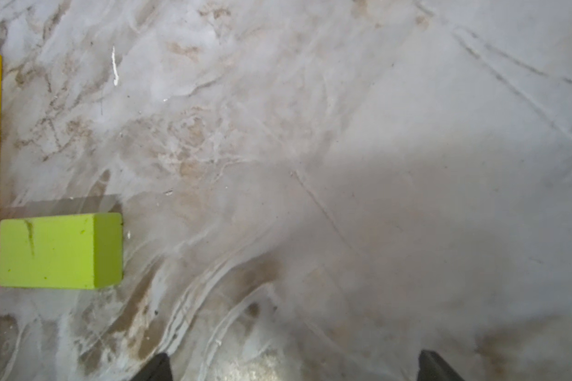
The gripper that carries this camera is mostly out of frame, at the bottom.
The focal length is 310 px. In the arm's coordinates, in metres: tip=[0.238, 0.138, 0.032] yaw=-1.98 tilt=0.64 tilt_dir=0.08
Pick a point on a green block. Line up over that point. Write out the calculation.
Green block: at (55, 251)
Spot straight below the gripper: (316, 345)
Error right in the image ≈ -0.113 m
Error up in the image ≈ 0.029 m
Image right, in the arm's axes = (cos(yaw), sin(yaw)) = (cos(-1.98), sin(-1.98)) = (-0.398, -0.917)
Image up, in the arm's axes = (-sin(yaw), cos(yaw)) = (0.917, -0.398)
Move = error right × image right + error up × image up = -0.113 × (-0.398, -0.917) + 0.029 × (0.917, -0.398) = (0.072, 0.092) m
Target = tip + move = (0.238, 0.138) + (0.072, 0.092) = (0.310, 0.230) m
Length of the move = √(0.072² + 0.092²) = 0.117 m
Lined up already (within 0.02 m)? 0.117 ≥ 0.02, so no
